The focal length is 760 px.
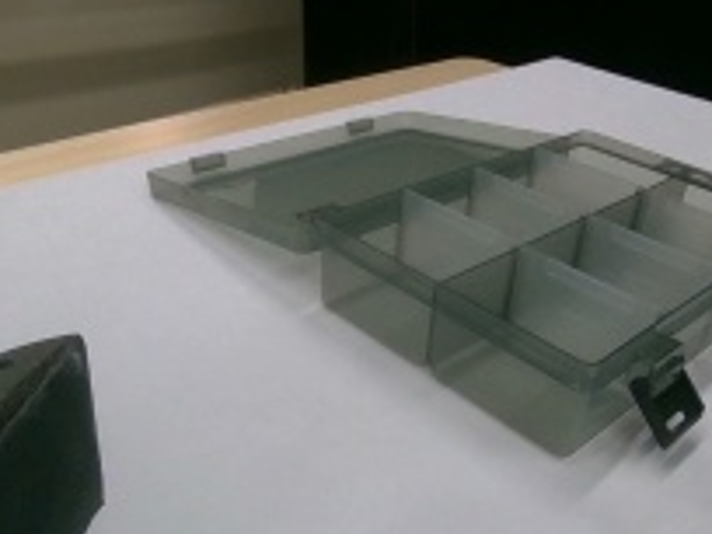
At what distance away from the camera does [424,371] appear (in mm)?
288

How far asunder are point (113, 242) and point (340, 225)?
0.117 meters

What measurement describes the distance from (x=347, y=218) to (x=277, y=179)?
0.418 ft

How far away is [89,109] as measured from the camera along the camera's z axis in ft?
5.525

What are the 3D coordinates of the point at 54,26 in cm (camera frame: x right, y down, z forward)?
(-60.5, -48.0, 156.0)

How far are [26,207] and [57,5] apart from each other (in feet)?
4.363

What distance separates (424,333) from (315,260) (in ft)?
0.297

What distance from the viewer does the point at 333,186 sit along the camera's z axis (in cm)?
43.2

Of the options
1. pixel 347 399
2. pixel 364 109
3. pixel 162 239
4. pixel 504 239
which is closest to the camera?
pixel 347 399

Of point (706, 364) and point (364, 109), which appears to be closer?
point (706, 364)

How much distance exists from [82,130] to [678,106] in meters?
1.383

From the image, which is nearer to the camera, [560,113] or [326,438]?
[326,438]

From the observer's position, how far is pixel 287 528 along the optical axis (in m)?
0.218

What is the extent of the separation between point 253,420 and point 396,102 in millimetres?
373

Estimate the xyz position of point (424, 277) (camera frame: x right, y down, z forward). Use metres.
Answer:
(0.024, 0.004, 0.271)

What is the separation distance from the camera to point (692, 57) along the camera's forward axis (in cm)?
112.5

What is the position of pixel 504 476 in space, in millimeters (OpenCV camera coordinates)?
(48, 68, 241)

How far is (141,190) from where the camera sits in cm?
41.3

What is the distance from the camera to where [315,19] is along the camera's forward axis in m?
1.516

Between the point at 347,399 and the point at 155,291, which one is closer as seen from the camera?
the point at 347,399

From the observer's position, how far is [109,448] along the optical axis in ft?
0.798

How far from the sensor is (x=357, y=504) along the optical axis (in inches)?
8.98

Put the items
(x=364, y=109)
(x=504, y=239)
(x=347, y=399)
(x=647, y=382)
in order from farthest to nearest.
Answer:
(x=364, y=109)
(x=504, y=239)
(x=347, y=399)
(x=647, y=382)
